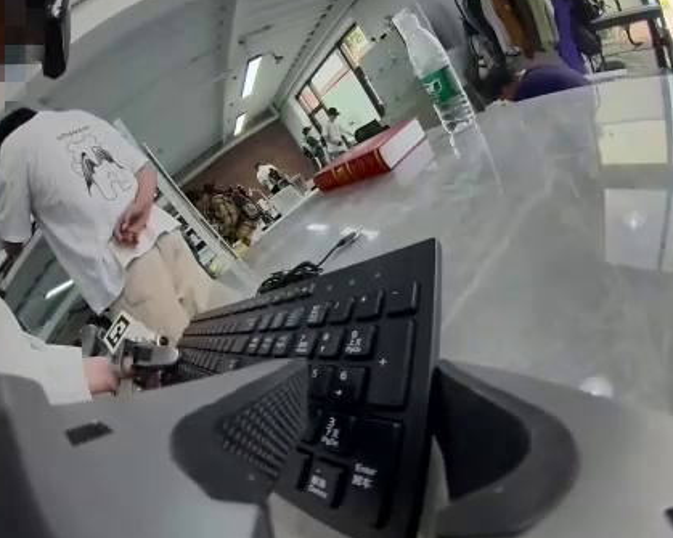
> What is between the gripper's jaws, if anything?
A black keyboard
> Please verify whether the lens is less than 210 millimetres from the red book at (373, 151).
No.
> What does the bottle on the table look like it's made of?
Clear plastic
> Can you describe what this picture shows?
A tilted view from a gripper at a shiny grey table with a black keyboard, a thick red book and a clear bottle, while several people stand or sit in the large room behind.
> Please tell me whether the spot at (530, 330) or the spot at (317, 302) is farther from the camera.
spot at (317, 302)
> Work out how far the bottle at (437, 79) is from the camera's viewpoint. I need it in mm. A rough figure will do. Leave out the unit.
316
